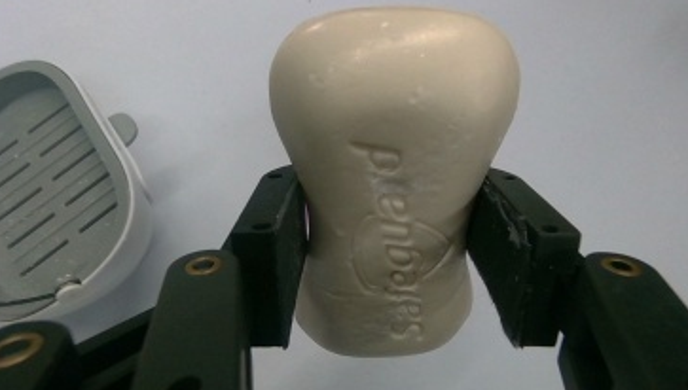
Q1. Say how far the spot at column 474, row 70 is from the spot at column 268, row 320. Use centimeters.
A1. 6.4 centimeters

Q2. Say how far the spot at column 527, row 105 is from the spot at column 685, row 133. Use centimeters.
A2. 11.3 centimeters

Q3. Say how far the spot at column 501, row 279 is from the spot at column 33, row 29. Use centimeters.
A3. 33.9 centimeters

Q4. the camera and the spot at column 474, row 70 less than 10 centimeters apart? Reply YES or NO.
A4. YES

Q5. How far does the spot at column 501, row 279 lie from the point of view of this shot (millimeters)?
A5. 87 millimeters

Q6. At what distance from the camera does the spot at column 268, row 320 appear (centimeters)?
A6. 8.1 centimeters

